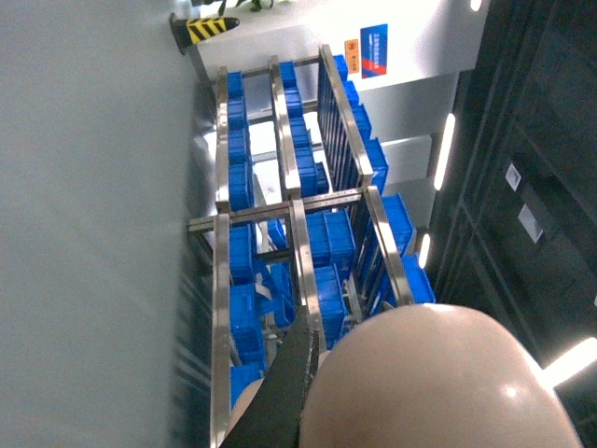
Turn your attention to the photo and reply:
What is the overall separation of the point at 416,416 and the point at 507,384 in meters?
0.021

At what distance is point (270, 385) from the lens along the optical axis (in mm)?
84

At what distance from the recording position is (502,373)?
0.253 feet

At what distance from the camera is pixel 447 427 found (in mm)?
70

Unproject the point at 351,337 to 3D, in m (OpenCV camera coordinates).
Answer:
(0.011, 0.026, 0.092)

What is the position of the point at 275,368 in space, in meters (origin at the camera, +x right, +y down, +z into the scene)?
(-0.008, 0.033, 0.089)

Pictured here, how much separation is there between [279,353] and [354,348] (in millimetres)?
20

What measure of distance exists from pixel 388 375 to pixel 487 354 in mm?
23

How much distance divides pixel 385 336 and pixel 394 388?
0.045 feet

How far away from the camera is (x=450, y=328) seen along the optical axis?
0.086 m

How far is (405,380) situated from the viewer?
0.252 ft

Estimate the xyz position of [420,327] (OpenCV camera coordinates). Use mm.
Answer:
(26, 23, 87)

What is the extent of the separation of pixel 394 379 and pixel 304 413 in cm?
2.0

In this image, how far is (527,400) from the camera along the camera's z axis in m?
0.074

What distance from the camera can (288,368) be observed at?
0.290ft

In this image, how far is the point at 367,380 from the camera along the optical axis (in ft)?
0.257

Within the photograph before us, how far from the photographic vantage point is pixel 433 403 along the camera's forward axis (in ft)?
0.239
